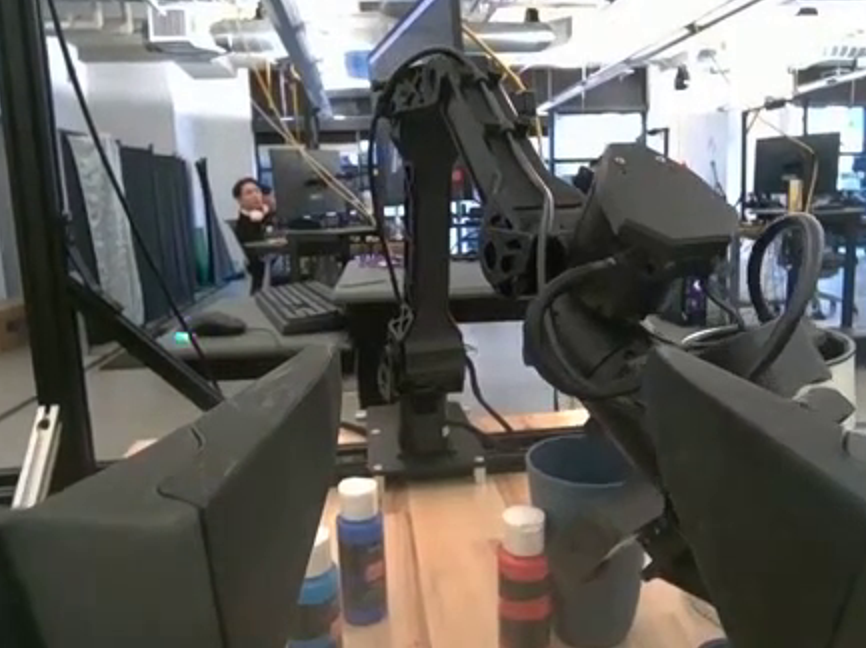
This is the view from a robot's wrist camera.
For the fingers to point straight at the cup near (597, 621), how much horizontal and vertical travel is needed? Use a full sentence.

Lining up the fingers on the cup near (597, 621) means moving them 9.0cm to the right and 29.1cm down.

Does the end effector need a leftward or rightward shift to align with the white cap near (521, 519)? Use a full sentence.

Relative to the end effector, the white cap near (521, 519) falls on the right.

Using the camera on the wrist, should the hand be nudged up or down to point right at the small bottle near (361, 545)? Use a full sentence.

Seen from the hand camera, aiming at the small bottle near (361, 545) calls for a shift down.

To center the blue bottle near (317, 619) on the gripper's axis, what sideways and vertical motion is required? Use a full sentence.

In the gripper's frame, pointing the fingers straight at the blue bottle near (317, 619) calls for a shift of 8.5cm to the left and 25.8cm down.

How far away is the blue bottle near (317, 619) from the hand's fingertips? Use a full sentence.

The blue bottle near (317, 619) lies roughly 33.4cm from the fingertips.

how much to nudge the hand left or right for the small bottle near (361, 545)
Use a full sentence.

The side offset from the fingertips to the small bottle near (361, 545) works out to 6.7cm to the left.

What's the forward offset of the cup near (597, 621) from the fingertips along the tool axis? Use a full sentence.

Measured along the approach axis, the fingertips are short of the cup near (597, 621) by 22.4cm.

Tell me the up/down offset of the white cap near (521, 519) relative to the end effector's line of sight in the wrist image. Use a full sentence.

The TCP, moving up or down in the tool frame to center on the white cap near (521, 519), needs to go 21.7cm down.

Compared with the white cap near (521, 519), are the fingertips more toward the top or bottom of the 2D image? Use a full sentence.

The fingertips are nearer the top of the 2D image than the white cap near (521, 519).

